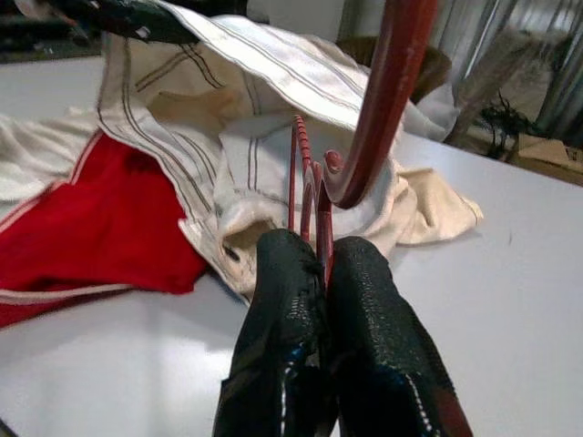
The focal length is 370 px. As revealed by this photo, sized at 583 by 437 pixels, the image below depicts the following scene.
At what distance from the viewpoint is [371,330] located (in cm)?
6.1

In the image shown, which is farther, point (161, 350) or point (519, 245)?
point (519, 245)

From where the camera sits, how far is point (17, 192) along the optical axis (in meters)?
0.349

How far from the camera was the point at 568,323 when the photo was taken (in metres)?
0.325

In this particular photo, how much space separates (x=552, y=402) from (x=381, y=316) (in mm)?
276

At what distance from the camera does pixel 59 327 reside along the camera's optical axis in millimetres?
242

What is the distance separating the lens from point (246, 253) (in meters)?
0.282

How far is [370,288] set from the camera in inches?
2.75

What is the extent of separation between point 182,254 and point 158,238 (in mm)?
22

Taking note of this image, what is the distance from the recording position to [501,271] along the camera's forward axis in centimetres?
37.4

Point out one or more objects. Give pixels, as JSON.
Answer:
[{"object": "dark red wire hanger", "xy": [321, 196]}]

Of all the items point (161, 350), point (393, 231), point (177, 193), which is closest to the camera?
point (161, 350)

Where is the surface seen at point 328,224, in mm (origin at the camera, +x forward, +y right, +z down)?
(92, 9, 2)

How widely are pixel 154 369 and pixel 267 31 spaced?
10.67 inches

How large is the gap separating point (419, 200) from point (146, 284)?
320 millimetres

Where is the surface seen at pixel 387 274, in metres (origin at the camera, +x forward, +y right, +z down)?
(0.077, 0.020, 0.012)

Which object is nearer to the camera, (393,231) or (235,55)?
(235,55)

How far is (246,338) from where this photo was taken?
0.216ft
